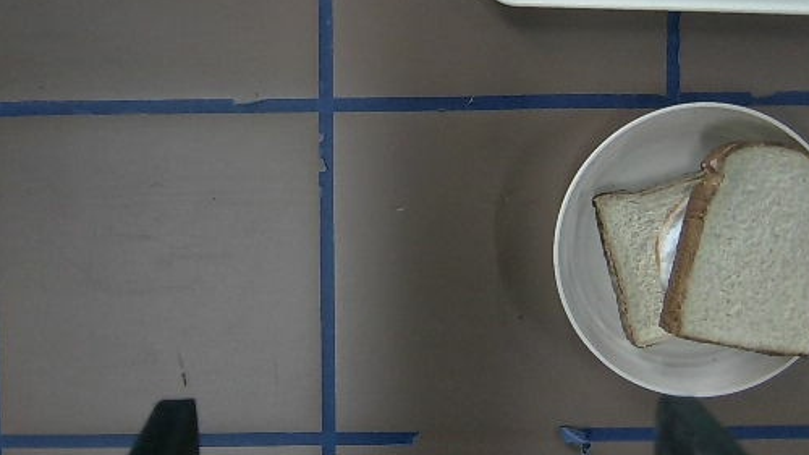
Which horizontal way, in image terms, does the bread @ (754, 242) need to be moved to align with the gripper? Left
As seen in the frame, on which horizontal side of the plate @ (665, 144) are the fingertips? Left
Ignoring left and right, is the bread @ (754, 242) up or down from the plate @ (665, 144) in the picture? Down
